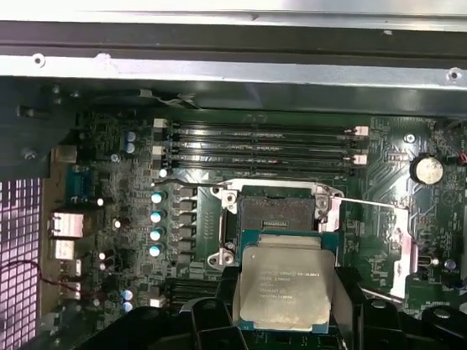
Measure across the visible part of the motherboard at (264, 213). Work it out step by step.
Actual span ≈ 30.5 cm
Edge pixels: (53, 222), (463, 206)
Span in the image = sqrt((463 - 53)^2 + (222 - 206)^2) = 410 px
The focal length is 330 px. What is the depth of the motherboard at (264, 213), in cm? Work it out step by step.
Depth = focal length * actual span / span in the image = 330 * 30.5 / 410 = 24.5 cm
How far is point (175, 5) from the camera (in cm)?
28.5
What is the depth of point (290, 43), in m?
0.11
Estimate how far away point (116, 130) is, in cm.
26.6
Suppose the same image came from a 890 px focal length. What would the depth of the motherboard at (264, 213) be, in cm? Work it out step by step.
Depth = focal length * actual span / span in the image = 890 * 30.5 / 410 = 66.2 cm
